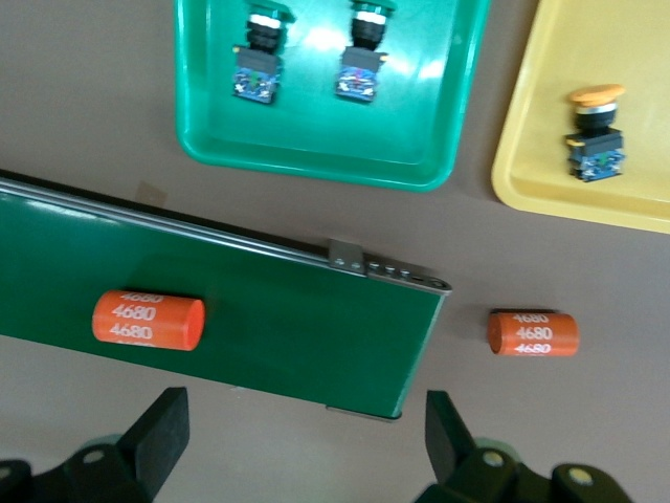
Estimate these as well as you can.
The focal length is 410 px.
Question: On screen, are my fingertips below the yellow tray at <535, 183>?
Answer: Yes.

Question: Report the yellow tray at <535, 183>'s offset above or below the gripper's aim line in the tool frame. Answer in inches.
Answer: Move the gripper 3.9 in up.

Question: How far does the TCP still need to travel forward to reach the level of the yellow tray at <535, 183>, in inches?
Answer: Something like 9.5 in.

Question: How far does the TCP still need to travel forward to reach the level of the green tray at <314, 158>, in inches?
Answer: Something like 9.2 in.

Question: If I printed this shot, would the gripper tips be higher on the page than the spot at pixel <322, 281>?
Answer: No.

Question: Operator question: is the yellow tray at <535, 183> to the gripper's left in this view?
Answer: no

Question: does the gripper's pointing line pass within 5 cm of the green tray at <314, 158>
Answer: no

